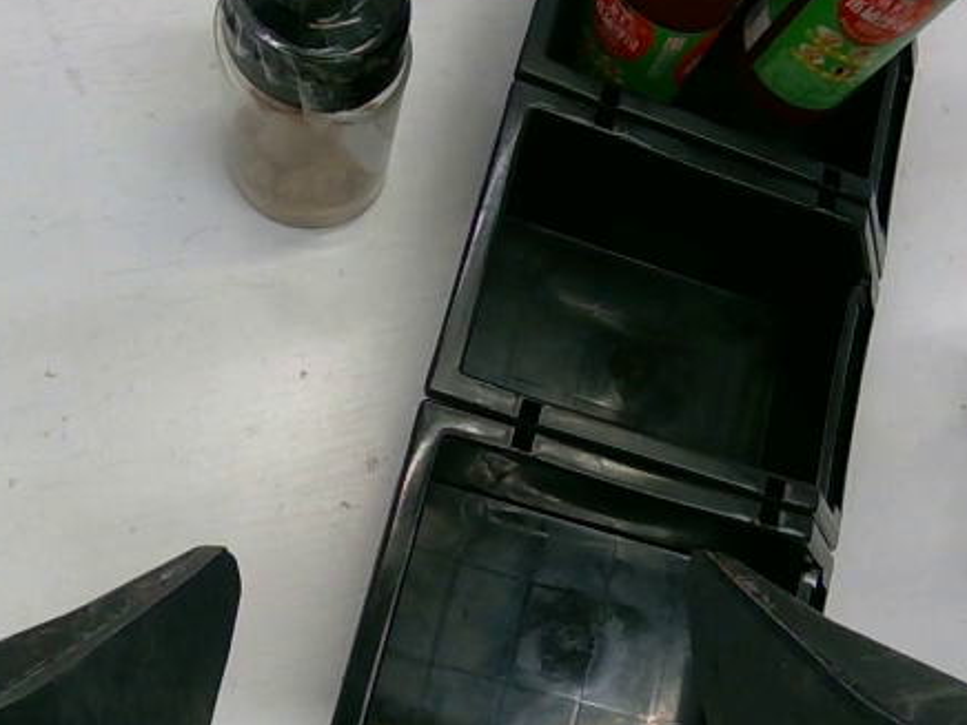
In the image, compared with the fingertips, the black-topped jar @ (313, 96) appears higher.
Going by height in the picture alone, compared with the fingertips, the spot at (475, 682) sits lower.
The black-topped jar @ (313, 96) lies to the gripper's left.
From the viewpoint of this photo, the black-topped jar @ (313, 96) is 11 inches away.
